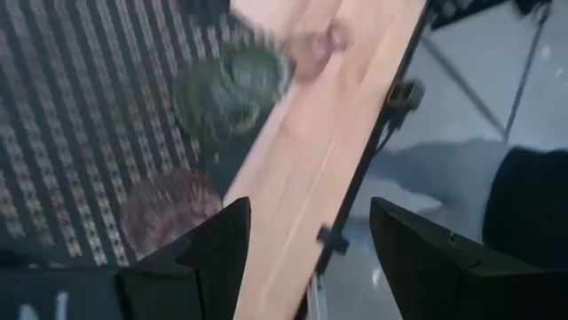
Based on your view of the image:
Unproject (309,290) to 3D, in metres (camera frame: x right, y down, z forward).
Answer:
(0.033, 0.184, 0.415)

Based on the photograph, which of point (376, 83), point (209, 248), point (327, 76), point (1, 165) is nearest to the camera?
point (209, 248)

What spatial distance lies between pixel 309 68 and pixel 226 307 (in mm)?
386

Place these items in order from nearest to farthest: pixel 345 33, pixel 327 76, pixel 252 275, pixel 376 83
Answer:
pixel 345 33
pixel 252 275
pixel 327 76
pixel 376 83

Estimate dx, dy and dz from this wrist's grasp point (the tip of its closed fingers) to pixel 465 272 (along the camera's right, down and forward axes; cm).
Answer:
(2.6, 0.3, -5.2)

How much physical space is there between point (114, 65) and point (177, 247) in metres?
0.226

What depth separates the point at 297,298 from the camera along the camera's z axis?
1.374 feet

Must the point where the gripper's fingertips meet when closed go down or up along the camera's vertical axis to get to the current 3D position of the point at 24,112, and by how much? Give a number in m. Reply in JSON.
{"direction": "up", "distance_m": 0.056}

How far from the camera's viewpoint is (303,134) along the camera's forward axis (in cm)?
41.9

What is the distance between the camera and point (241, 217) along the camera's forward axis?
8.9 centimetres

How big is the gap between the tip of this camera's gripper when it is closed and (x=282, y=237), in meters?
0.309

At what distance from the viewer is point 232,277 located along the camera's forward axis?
0.083 m

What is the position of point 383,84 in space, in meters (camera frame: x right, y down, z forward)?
(0.167, -0.135, 0.490)

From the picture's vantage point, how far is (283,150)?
40.4 cm

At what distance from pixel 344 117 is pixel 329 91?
48mm

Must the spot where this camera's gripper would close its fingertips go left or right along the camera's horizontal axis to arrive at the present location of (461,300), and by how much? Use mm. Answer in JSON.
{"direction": "right", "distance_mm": 27}

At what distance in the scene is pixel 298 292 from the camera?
1.373ft

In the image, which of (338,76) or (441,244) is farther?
(338,76)

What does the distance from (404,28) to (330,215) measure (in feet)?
1.184

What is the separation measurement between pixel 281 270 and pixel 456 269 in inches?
14.62

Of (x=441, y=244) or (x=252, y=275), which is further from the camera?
(x=252, y=275)

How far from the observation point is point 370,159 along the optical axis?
47.6 centimetres

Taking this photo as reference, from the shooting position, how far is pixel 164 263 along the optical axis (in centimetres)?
6.1

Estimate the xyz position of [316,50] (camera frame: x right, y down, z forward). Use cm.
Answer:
(3.9, -14.7, 37.5)

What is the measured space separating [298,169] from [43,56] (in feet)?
0.977

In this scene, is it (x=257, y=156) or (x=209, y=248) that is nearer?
(x=209, y=248)

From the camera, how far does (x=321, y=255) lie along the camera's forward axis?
0.437 metres
